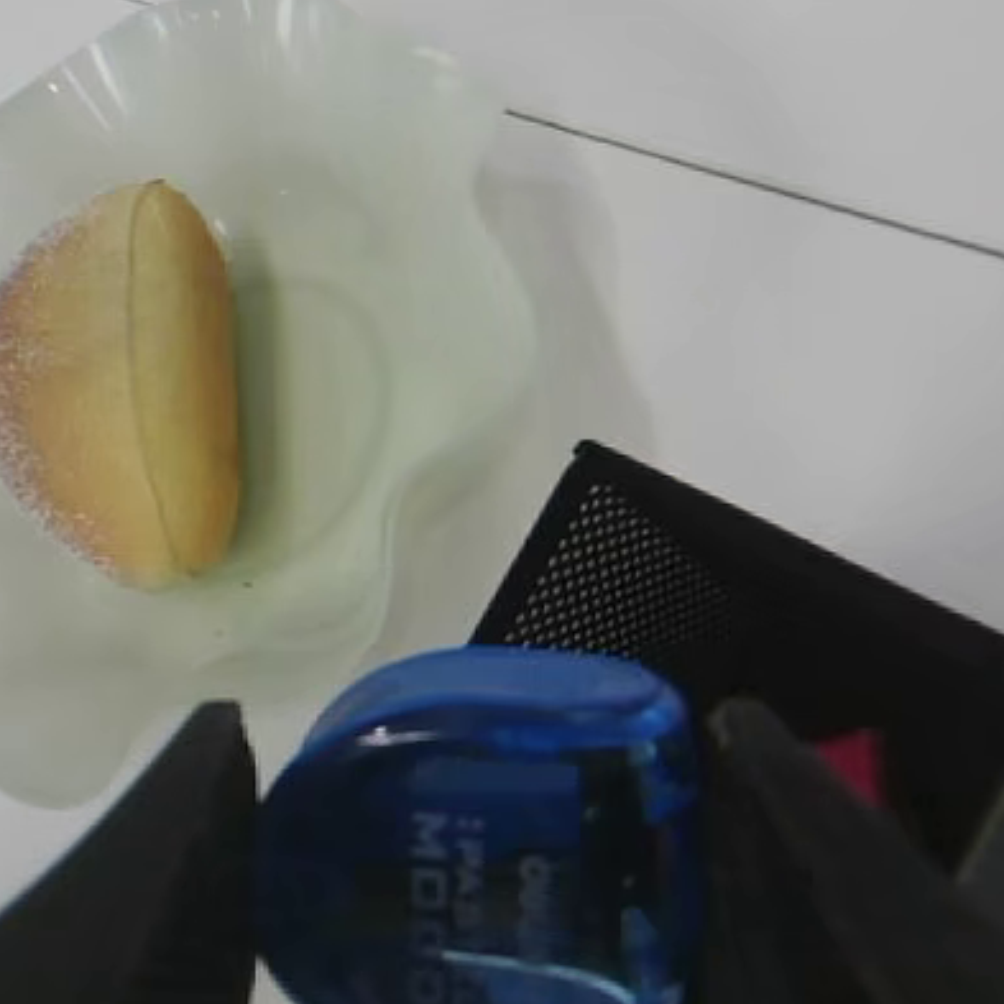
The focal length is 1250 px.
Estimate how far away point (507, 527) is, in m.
0.313
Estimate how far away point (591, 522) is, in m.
0.195
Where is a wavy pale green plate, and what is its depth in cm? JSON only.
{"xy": [404, 215], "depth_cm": 34.0}
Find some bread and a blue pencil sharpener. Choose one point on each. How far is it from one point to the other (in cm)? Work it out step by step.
Bread: pixel (123, 379), depth ≈ 31.5 cm
Blue pencil sharpener: pixel (484, 862), depth ≈ 10.2 cm
Offset across the image ≈ 10.5 cm
Depth offset = 31.5 - 10.2 = 21.3 cm
Straight-line distance = sqrt(offset across the image^2 + depth offset^2) = sqrt(10.5^2 + 21.3^2) = 23.7 cm
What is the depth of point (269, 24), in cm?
34.5
